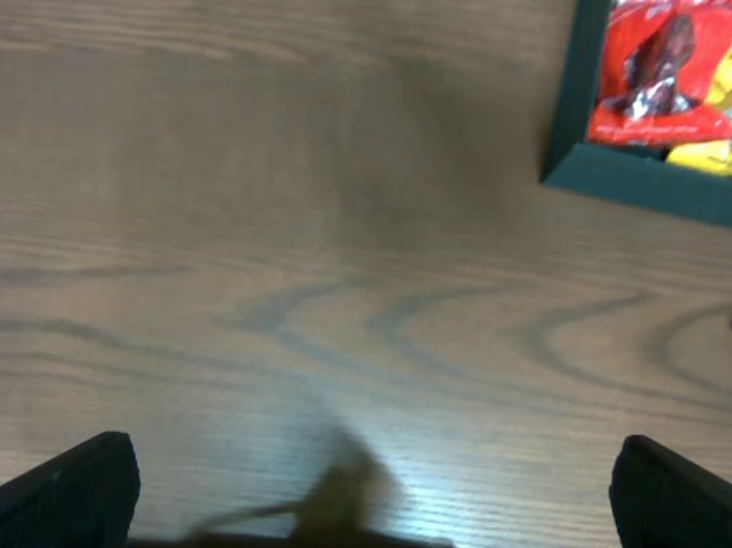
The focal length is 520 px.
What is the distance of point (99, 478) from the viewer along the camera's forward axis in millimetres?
84

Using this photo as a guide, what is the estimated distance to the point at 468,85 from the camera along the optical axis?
1.393 feet

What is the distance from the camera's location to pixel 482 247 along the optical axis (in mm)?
402

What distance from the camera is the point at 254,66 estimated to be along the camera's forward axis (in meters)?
0.431

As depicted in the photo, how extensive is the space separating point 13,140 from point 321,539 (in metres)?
0.400

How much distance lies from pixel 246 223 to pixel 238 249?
2.1 centimetres

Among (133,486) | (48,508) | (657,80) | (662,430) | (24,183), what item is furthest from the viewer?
(24,183)

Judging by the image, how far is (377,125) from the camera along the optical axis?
42.1cm

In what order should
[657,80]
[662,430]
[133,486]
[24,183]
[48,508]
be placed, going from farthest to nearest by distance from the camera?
[24,183] > [662,430] > [657,80] > [133,486] > [48,508]

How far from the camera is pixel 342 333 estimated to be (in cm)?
39.4

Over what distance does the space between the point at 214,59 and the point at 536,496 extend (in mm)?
427

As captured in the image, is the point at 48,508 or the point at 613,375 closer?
the point at 48,508

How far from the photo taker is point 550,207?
406 mm

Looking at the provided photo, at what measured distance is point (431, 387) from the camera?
38.6 cm

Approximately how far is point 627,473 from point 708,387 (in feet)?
1.190

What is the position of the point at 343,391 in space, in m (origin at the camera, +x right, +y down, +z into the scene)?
(-0.017, 0.088, 0.387)

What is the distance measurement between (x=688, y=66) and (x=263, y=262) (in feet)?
1.100

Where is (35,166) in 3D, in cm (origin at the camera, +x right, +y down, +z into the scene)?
(-26.9, -8.8, 42.1)

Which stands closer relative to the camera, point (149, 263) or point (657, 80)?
point (657, 80)

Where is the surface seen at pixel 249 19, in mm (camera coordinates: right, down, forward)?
(-99, -215, 439)

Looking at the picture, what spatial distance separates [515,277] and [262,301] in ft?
0.642

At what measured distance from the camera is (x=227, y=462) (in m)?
0.381
